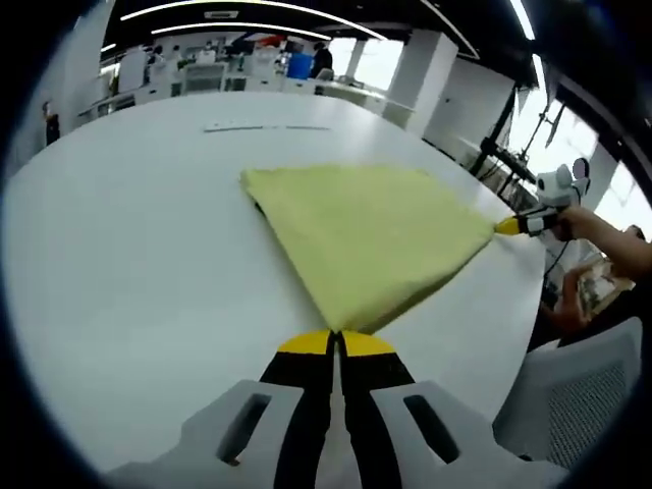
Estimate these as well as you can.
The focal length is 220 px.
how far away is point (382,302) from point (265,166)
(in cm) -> 23.2 centimetres
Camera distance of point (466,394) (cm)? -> 11.8 centimetres
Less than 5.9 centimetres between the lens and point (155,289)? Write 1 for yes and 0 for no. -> 0
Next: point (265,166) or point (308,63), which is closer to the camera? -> point (265,166)
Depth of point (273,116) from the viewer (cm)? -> 46.9 centimetres
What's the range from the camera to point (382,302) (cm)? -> 16.1 centimetres
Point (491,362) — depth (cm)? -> 14.2 centimetres
